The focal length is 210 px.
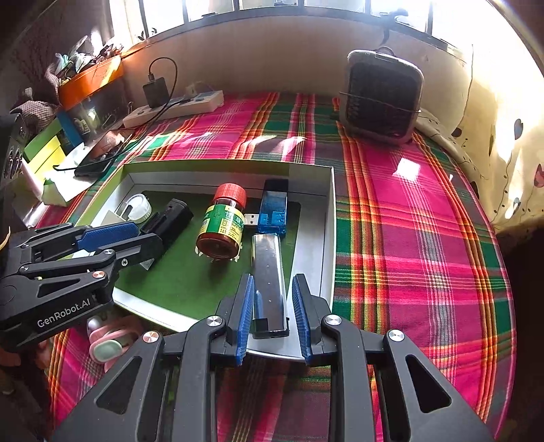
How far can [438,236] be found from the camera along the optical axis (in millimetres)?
162

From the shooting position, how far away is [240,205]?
16.2 centimetres

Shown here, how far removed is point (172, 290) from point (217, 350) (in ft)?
0.319

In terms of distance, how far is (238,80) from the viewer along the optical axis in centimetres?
40.4

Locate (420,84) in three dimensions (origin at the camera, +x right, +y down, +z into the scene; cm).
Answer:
(19.6, -18.9, 17.0)

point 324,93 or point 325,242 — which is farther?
point 324,93

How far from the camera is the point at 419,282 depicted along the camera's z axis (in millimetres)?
137

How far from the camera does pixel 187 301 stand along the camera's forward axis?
141mm

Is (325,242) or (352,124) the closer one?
(325,242)

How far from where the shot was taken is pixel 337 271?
152 millimetres

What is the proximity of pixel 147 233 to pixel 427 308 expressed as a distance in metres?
0.236

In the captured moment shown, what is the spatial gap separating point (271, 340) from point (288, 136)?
9.97 inches

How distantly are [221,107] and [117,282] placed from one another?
371mm

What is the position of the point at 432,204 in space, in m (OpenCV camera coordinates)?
(0.187, -0.027, 0.187)

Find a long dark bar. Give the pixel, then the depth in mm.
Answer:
[268, 272], 141 mm

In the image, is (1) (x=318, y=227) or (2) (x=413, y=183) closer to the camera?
(1) (x=318, y=227)

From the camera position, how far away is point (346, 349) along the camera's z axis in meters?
0.062

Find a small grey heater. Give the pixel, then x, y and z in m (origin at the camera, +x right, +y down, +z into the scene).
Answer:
[380,95], at (0.147, -0.178, 0.209)

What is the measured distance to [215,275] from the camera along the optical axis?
15.3cm

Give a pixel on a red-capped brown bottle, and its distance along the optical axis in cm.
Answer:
[223, 221], 14.5 cm

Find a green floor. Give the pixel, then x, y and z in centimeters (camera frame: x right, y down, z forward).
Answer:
[175,277], at (-7.6, 4.0, 15.3)
